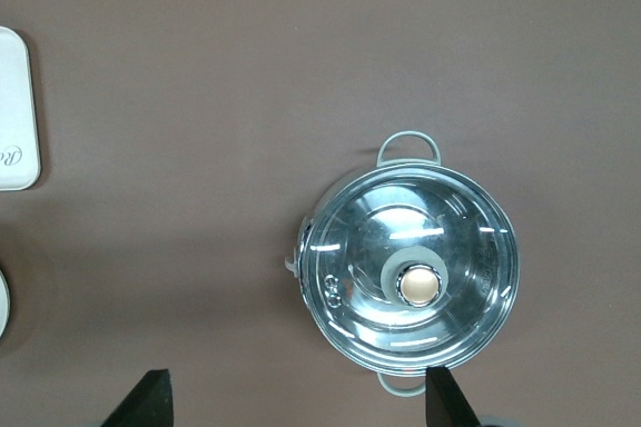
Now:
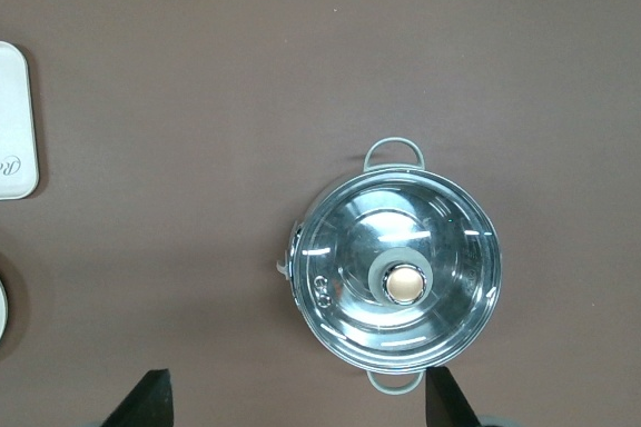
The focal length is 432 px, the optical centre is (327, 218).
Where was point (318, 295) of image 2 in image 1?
[328, 294]
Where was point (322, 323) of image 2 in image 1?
[331, 322]
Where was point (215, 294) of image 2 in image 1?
[221, 289]
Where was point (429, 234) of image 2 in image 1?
[442, 231]
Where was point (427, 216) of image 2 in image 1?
[441, 212]
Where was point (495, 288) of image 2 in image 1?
[511, 288]
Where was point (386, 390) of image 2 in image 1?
[397, 392]
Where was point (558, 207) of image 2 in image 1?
[576, 204]
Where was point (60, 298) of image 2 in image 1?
[63, 292]
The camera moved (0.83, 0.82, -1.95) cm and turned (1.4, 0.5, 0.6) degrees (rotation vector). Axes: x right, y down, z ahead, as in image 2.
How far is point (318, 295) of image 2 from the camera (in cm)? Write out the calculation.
Same point in image 1: (328, 294)
Lens distortion: small
With the camera's turn undone = (328, 294) rotated by (-1.4, -0.5, -0.6) degrees = (325, 305)
Disparity in y = 305 - 295 = 10 px
Pixels from centre = 305 - 218 = 87 px
Depth = (focal length * move down - pixels from centre * move ahead) / disparity = (432 * 0.82 - 87 * (-1.95)) / 10 = (354.24 - (-169.65)) / 10 = 523.89 / 10 = 52.4 cm
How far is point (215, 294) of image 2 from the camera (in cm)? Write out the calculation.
Same point in image 1: (221, 289)
Lens distortion: small
With the camera's turn undone = (221, 289) rotated by (-1.4, -0.5, -0.6) degrees = (217, 301)
Disparity in y = 301 - 294 = 7 px, too small to triangulate
Estimated depth ≈ 63.3 cm
